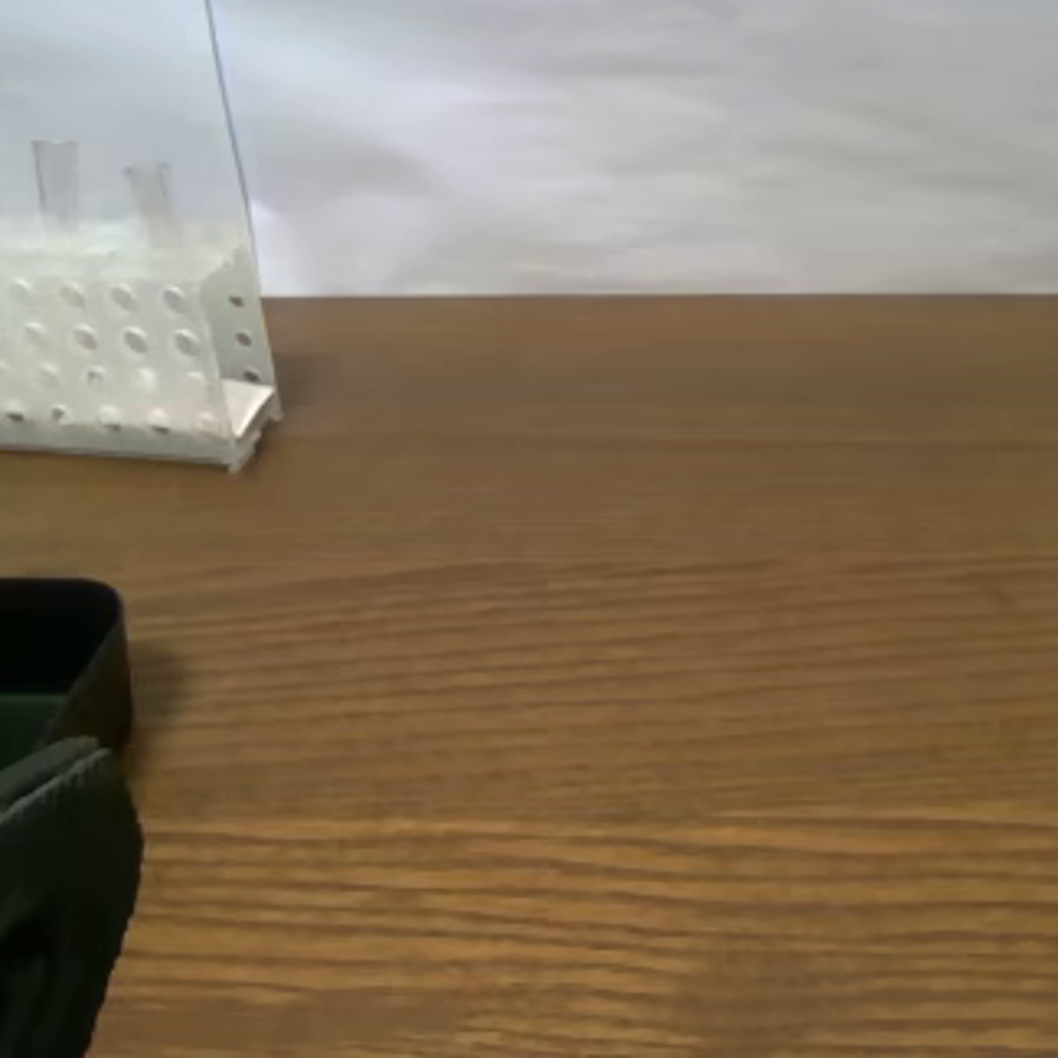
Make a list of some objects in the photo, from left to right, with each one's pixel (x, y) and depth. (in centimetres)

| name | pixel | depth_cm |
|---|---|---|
| clear test tube | [57, 161] | 57.8 |
| clear test tube | [151, 191] | 57.1 |

